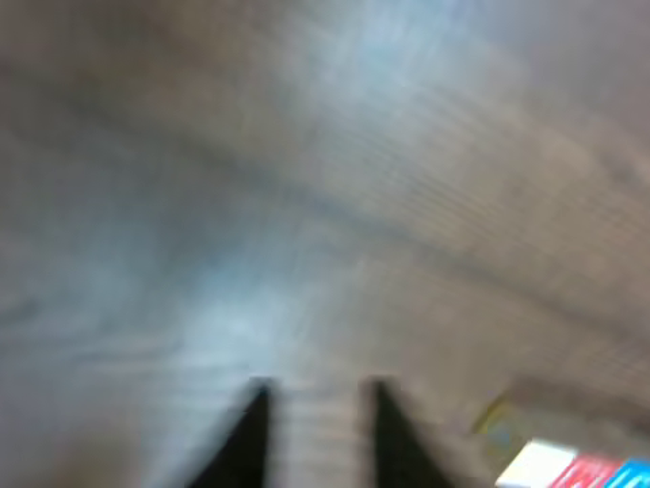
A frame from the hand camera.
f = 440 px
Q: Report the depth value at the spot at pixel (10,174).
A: 156 millimetres
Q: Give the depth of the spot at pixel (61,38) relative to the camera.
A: 138 millimetres
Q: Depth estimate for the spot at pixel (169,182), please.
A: 164 millimetres
